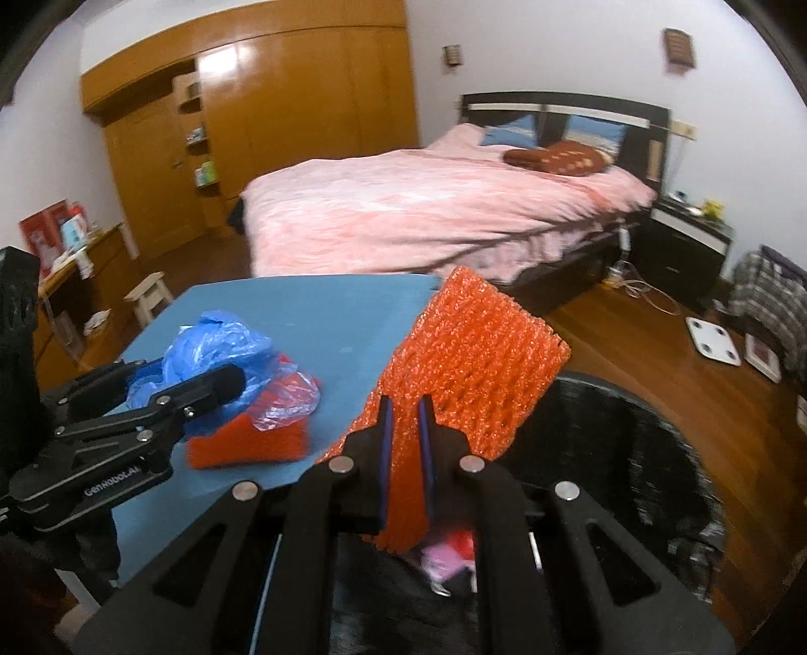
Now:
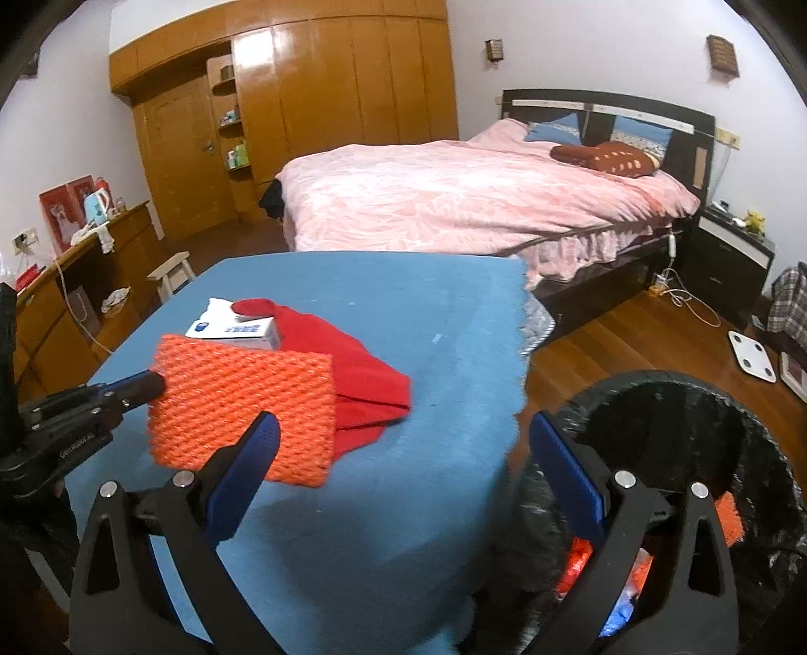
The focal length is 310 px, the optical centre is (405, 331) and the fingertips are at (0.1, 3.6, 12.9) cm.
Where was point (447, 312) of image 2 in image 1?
[362, 329]
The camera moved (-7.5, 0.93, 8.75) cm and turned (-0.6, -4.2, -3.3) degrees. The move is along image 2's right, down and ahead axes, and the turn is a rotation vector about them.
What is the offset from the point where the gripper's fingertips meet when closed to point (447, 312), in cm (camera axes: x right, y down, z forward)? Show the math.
Match in image 1: (362, 329)
Lens distortion: small
With the camera's turn undone = (362, 329) rotated by (0.6, 4.2, 3.3) degrees = (385, 324)
Disparity in x = 385 - 447 = -62 px
Pixels from centre = 385 - 405 = -20 px
Depth = (focal length * move right - pixels from centre * move ahead) / disparity = (310 * (-7.5) - (-20) * 8.75) / (-62) = (-2325 - (-175)) / (-62) = -2150 / (-62) = 34.7 cm
Right of the camera = (x - centre x) * depth / focal length = (447 - 405) * 34.7 / 310 = 4.7 cm
Down from the camera = (y - centre y) * depth / focal length = (312 - 331) * 34.7 / 310 = -2.1 cm
From the fingertips = (right, down, depth) - fingertips = (4.7, -2.1, 34.7) - (0.1, 3.6, 12.9) = (4.6, -5.7, 21.8) cm
Between the fingers? no
